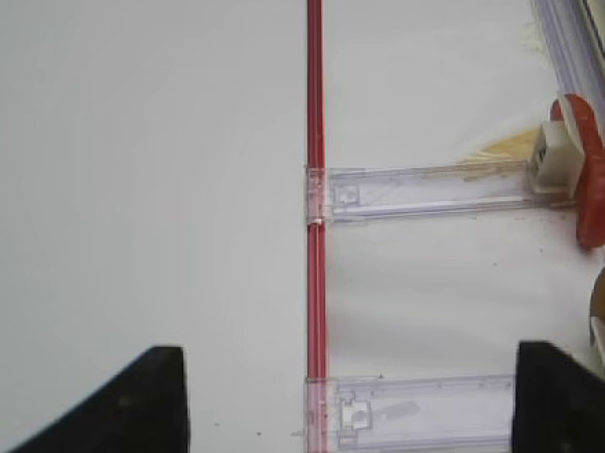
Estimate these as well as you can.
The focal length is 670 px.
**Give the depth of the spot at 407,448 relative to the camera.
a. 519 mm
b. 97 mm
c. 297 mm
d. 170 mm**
c

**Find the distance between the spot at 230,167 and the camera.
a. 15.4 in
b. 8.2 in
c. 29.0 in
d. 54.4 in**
a

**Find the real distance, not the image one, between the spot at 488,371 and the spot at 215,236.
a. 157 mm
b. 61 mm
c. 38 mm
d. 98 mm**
a

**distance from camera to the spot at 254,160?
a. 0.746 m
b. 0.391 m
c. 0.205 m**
b

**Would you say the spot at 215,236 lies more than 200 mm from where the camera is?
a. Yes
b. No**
a

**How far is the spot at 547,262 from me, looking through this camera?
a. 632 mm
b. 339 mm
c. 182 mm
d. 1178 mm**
b

